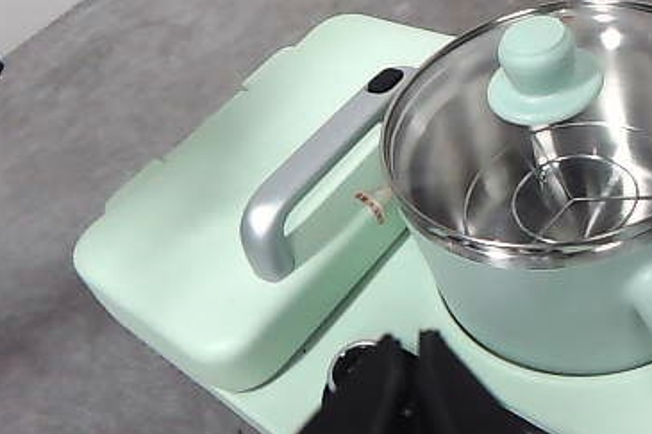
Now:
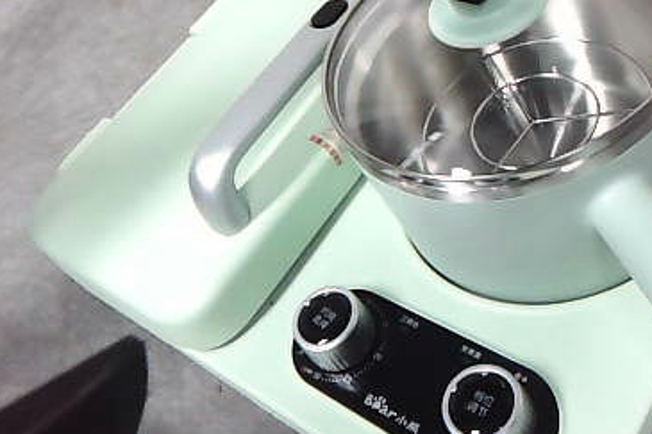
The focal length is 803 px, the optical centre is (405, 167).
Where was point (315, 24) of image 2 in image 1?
[371, 89]
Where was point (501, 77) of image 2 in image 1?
[543, 154]
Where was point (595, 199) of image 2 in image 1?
[635, 277]
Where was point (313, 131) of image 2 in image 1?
[360, 189]
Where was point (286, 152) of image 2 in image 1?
[332, 207]
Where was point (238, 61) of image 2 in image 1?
[289, 117]
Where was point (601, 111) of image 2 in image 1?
[639, 195]
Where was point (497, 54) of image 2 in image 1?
[542, 131]
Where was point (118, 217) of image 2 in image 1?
[163, 254]
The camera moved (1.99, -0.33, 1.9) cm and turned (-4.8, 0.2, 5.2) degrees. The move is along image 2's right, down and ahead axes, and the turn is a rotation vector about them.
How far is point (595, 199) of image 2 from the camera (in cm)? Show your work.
In image 1: (635, 277)
Lens distortion: small
With the camera's turn undone = (635, 277) rotated by (4.8, -0.2, -5.2) degrees = (636, 188)
Parallax in x = 636 - 595 = 41 px
Pixels from centre = 636 - 405 = 231 px
Depth = (focal length * move right - pixels from centre * move ahead) / parallax = (803 * 1.99 - 231 * 1.9) / 41 = (1597.97 - 438.9) / 41 = 1159.07 / 41 = 28.3 cm
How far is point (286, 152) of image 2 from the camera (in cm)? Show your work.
In image 1: (332, 207)
Lens distortion: small
With the camera's turn undone = (332, 207) rotated by (4.8, -0.2, -5.2) degrees = (330, 146)
Parallax in x = 330 - 286 = 44 px
Pixels from centre = 330 - 405 = -75 px
Depth = (focal length * move right - pixels from centre * move ahead) / parallax = (803 * 1.99 - (-75) * 1.9) / 44 = (1597.97 - (-142.5)) / 44 = 1740.47 / 44 = 39.6 cm
